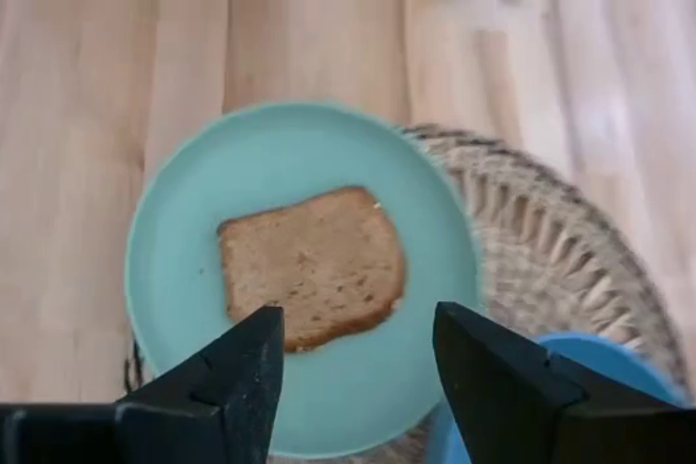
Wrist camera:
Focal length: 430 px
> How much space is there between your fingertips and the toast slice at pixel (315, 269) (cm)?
13.5
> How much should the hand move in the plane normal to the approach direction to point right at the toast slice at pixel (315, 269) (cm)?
left by 1.4; down by 4.5
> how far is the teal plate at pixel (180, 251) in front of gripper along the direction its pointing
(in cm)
11.5
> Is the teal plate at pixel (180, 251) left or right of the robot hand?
left
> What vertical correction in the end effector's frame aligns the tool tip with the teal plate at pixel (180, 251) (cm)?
down by 3.0
